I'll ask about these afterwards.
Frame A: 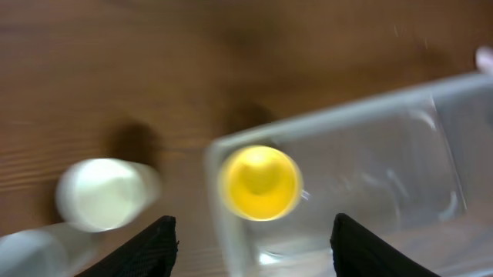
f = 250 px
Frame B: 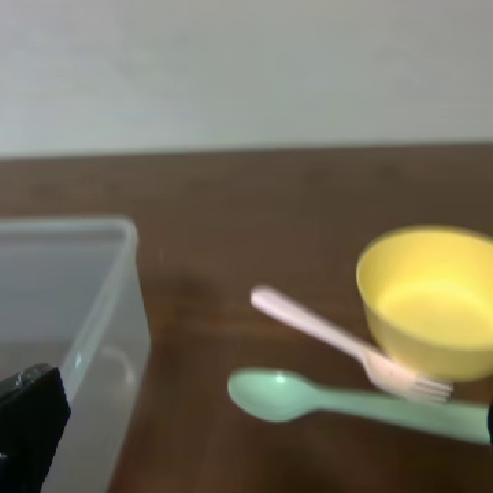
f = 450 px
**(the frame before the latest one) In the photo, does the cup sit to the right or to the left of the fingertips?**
left

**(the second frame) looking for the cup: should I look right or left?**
right

